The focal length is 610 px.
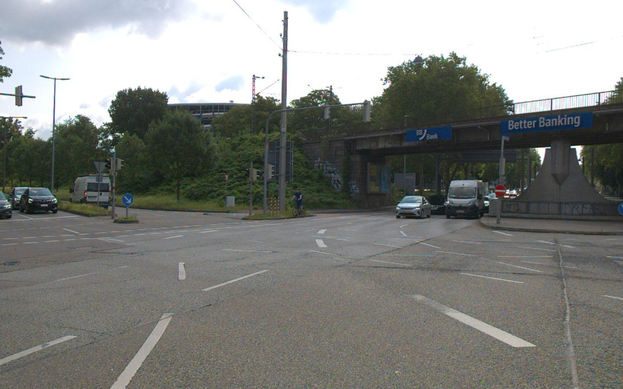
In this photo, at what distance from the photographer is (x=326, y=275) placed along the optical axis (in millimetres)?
13173

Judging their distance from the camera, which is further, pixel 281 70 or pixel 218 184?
pixel 218 184

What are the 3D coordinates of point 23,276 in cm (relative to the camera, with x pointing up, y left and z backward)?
(-190, 702, -1475)

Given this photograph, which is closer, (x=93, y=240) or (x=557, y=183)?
(x=93, y=240)

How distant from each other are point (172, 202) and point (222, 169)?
6548mm

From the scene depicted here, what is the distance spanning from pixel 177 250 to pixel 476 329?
15040 mm

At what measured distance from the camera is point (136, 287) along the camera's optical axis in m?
11.7

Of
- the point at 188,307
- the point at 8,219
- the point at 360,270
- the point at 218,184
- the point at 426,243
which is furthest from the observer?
the point at 218,184

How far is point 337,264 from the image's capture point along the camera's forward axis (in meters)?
15.6

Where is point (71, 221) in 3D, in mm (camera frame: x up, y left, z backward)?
(-1755, 16320, -41064)

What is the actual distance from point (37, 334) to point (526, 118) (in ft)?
125

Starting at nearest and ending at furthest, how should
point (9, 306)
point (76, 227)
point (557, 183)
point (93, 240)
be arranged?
point (9, 306) < point (93, 240) < point (76, 227) < point (557, 183)

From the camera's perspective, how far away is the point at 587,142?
41685 mm

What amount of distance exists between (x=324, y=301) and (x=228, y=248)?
12507 millimetres

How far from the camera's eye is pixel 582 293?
10.1 m

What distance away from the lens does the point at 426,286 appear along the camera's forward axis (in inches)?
430

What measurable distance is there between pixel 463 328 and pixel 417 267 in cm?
731

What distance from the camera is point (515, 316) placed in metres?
8.09

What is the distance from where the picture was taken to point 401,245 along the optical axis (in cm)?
2260

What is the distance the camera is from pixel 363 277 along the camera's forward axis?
12.6 metres

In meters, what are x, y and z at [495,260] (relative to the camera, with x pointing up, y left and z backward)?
(-1.68, -4.90, -16.22)

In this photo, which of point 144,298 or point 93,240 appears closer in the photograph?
point 144,298

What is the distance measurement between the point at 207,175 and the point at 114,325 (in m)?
50.9
